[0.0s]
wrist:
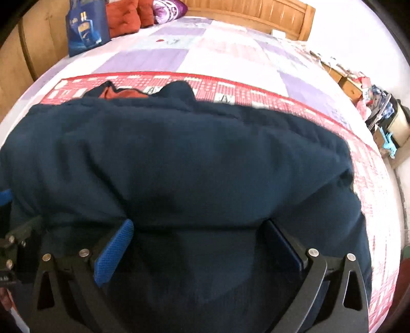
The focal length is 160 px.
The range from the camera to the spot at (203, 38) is 57.3 cm.
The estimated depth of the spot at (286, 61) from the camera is 55.7 cm.
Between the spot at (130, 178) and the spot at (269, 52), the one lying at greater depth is the spot at (269, 52).
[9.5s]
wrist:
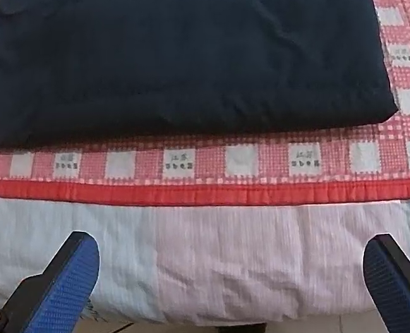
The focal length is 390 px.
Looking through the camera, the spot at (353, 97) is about 46.9 cm away.
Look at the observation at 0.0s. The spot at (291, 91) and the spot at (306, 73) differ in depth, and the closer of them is the spot at (291, 91).
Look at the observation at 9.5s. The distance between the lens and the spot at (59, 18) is 55.6 cm.
